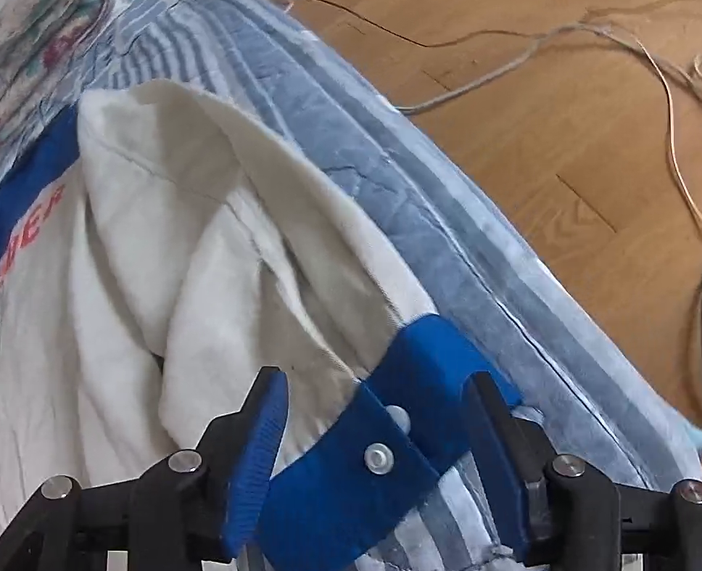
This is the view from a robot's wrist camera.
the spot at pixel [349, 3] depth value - 93.4 centimeters
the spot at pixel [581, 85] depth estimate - 53.9 centimeters
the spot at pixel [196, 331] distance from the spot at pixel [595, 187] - 48.9 centimeters
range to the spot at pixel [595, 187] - 48.0 centimeters
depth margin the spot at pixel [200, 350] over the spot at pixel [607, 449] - 6.5 centimeters
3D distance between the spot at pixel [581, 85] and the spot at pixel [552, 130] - 10.0 centimeters
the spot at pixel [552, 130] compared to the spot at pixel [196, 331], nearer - the spot at pixel [196, 331]
